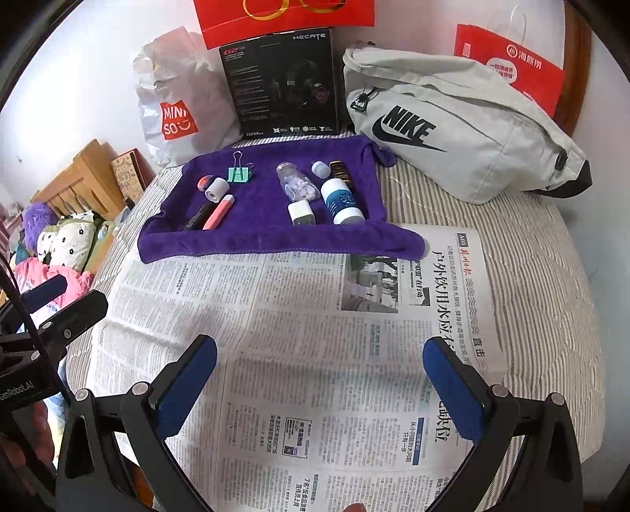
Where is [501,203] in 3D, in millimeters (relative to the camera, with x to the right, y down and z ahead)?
(307, -110, 316)

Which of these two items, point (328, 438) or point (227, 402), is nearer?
point (328, 438)

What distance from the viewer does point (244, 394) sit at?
0.669 ft

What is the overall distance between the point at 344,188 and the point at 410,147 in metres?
0.15

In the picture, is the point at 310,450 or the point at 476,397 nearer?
the point at 476,397

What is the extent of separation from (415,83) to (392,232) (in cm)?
27.3

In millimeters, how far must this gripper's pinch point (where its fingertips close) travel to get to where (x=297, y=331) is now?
119

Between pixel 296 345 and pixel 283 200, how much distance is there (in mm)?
211

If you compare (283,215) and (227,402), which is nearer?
(227,402)

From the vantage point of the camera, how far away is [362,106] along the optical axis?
1.195 ft

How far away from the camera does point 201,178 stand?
1.307ft

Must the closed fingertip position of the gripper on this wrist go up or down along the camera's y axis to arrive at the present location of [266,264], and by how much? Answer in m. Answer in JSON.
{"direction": "up", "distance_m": 0.041}

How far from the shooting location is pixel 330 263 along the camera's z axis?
0.928ft

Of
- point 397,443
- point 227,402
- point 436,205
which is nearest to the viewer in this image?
point 397,443

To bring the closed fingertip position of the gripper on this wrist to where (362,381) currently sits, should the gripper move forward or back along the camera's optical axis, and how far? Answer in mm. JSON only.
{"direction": "forward", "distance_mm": 74}

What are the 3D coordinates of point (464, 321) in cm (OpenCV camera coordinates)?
(15.6, 5.8, 22.4)

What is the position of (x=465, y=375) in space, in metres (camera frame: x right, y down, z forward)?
(0.055, 0.040, 0.073)

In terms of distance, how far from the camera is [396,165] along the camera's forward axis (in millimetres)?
377

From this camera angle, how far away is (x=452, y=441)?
0.529 feet

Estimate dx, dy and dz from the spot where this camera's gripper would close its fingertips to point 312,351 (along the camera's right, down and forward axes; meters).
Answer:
(-0.009, 0.045, 0.097)

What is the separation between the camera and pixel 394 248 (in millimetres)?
265

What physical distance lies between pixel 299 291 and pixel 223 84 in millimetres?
456

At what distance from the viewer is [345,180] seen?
338 mm

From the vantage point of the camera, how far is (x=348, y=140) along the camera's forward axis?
0.37 m

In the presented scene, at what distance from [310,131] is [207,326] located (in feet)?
1.37

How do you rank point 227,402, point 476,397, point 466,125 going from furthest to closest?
point 466,125 > point 227,402 > point 476,397

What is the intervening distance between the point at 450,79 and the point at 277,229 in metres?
0.34
